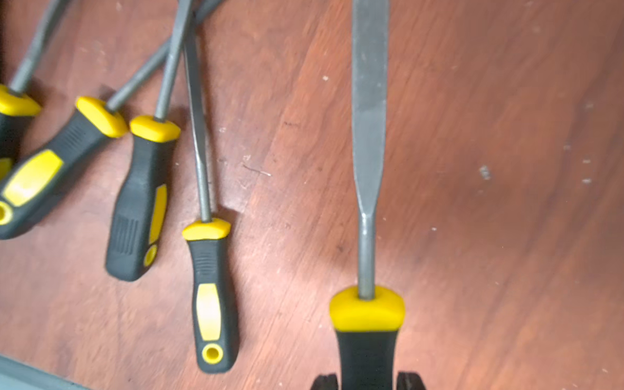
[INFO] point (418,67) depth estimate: 0.14m
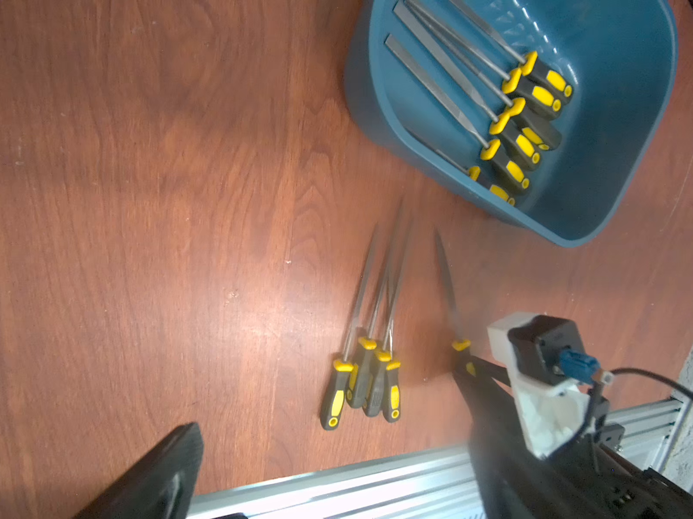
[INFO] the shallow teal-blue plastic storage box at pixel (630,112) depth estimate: 0.24m
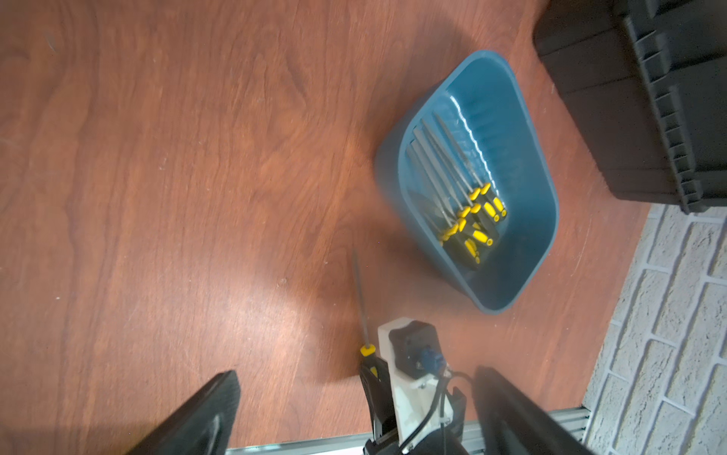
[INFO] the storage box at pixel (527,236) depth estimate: 0.34m
